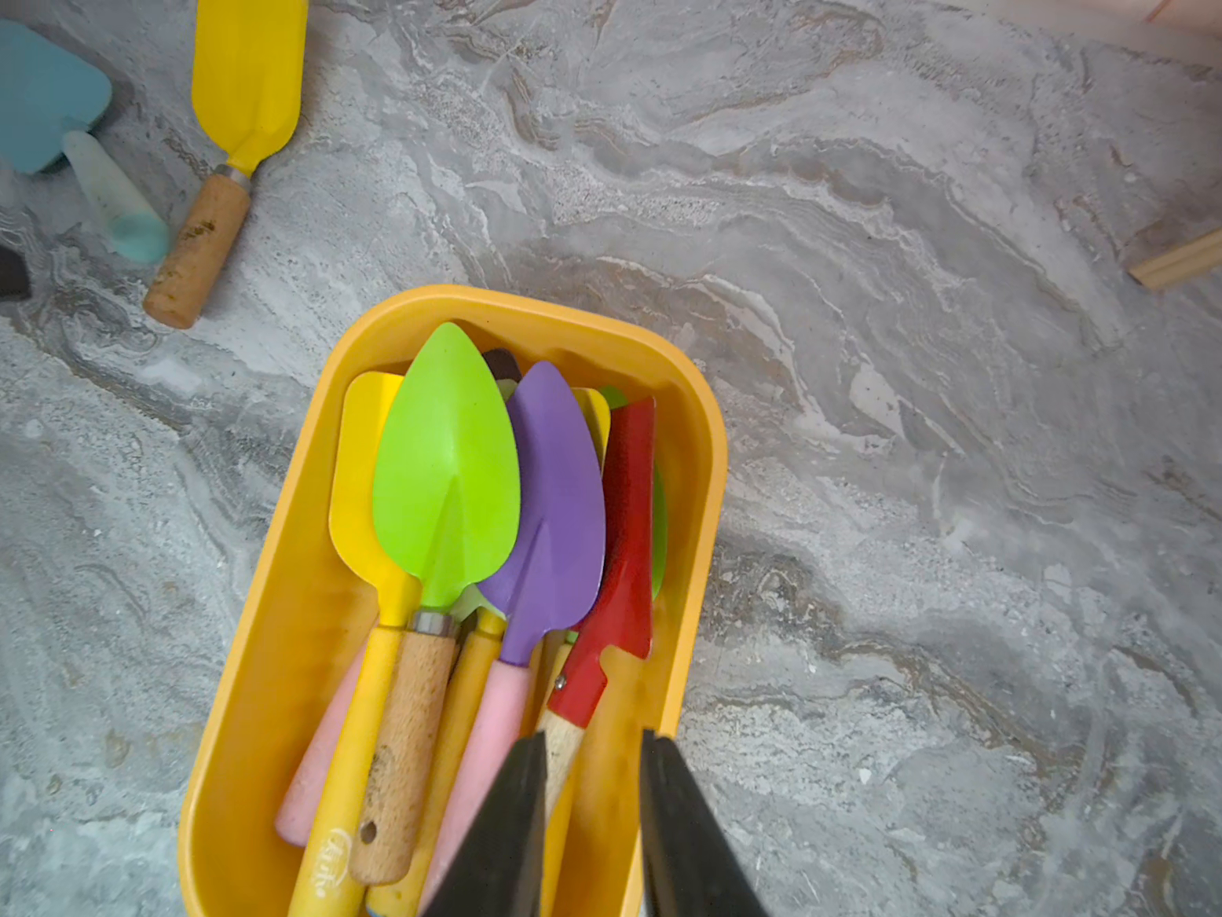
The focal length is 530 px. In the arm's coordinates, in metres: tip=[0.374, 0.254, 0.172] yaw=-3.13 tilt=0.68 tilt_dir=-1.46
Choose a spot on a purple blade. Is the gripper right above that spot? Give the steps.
Purple blade: pixel (542, 591)
Going straight down, the gripper lands at: (625, 660)
Error right in the image ~ -0.034 m
Error up in the image ~ 0.028 m
Image right, in the arm's axes = (cos(yaw), sin(yaw)) = (cos(-3.13), sin(-3.13)) = (-1.000, -0.012)
Image up, in the arm's axes = (-sin(yaw), cos(yaw)) = (0.012, -1.000)
Move = error right * image right + error up * image up = -0.034 * (-1.000, -0.012) + 0.028 * (0.012, -1.000) = (0.034, -0.028) m
New position = tip + move = (0.374, 0.254) + (0.034, -0.028) = (0.408, 0.226) m
Length of the move = sqrt(0.034**2 + (-0.028)**2) = 0.044 m
Lined up (within 0.02 m)? 0.044 >= 0.02, so no
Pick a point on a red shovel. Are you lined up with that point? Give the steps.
Red shovel: pixel (620, 626)
Going straight down, the gripper lands at: (625, 660)
Error right in the image ~ -0.001 m
Error up in the image ~ 0.016 m
Image right, in the arm's axes = (cos(yaw), sin(yaw)) = (cos(-3.13), sin(-3.13)) = (-1.000, -0.012)
Image up, in the arm's axes = (-sin(yaw), cos(yaw)) = (0.012, -1.000)
Move = error right * image right + error up * image up = -0.001 * (-1.000, -0.012) + 0.016 * (0.012, -1.000) = (0.001, -0.016) m
New position = tip + move = (0.374, 0.254) + (0.001, -0.016) = (0.375, 0.238) m
Length of the move = sqrt(0.001**2 + (-0.016)**2) = 0.016 m
Lined up (within 0.02 m)? 0.016 < 0.02, so yes
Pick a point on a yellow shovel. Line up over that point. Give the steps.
Yellow shovel: pixel (248, 34)
Going straight down, the gripper lands at: (625, 660)
Error right in the image ~ -0.213 m
Error up in the image ~ 0.313 m
Image right, in the arm's axes = (cos(yaw), sin(yaw)) = (cos(-3.13), sin(-3.13)) = (-1.000, -0.012)
Image up, in the arm's axes = (-sin(yaw), cos(yaw)) = (0.012, -1.000)
Move = error right * image right + error up * image up = -0.213 * (-1.000, -0.012) + 0.313 * (0.012, -1.000) = (0.217, -0.310) m
New position = tip + move = (0.374, 0.254) + (0.217, -0.310) = (0.591, -0.056) m
Length of the move = sqrt(0.217**2 + (-0.310)**2) = 0.378 m
Lined up before the move (within 0.02 m)? 0.378 >= 0.02, so no
